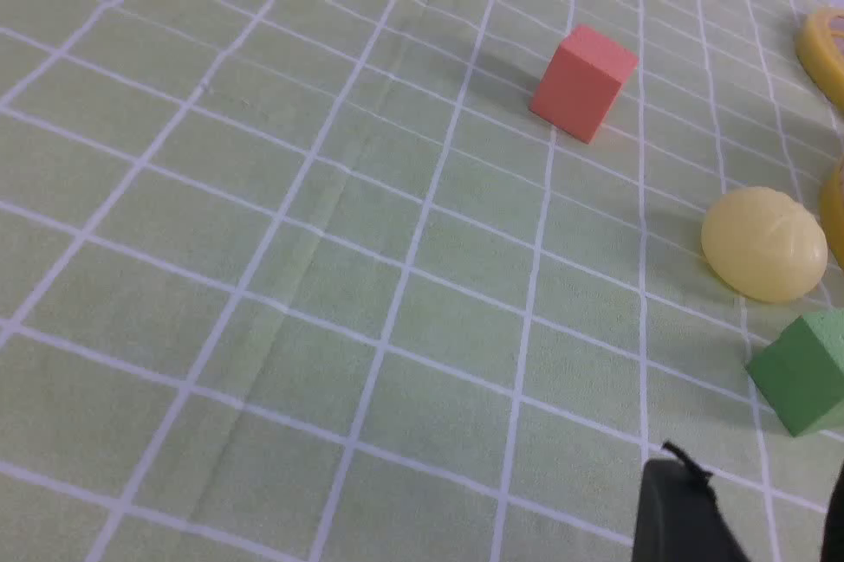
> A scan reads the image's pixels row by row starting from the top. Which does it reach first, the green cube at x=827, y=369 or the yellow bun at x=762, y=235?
the yellow bun
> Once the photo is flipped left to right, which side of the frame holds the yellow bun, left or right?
left
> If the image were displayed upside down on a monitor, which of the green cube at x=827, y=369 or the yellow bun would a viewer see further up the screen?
the green cube
